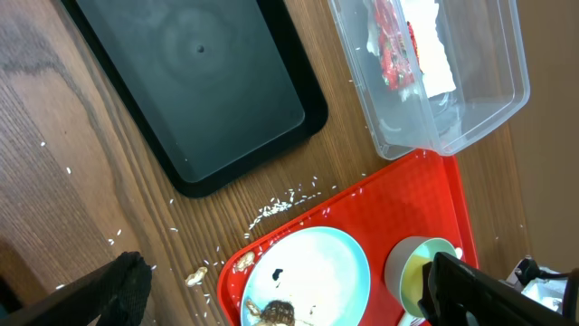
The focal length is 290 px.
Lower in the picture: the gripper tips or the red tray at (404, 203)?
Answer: The gripper tips are lower in the picture.
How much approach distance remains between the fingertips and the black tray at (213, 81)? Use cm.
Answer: 25.8 cm from the fingertips.
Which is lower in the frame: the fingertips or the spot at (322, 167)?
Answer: The fingertips are lower in the frame.
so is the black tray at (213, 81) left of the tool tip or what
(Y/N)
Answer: Y.
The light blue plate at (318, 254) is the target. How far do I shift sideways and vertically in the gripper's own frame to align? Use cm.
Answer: It's 3.9 cm right and 20.6 cm down.
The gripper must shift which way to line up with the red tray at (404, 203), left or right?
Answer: Right, that's it.
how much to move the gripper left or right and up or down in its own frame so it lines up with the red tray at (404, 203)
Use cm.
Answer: Go 17.7 cm right and 18.1 cm down.
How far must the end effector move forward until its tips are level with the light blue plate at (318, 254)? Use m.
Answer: 0.224 m along the approach axis.
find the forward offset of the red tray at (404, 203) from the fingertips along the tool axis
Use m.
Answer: 0.307 m.
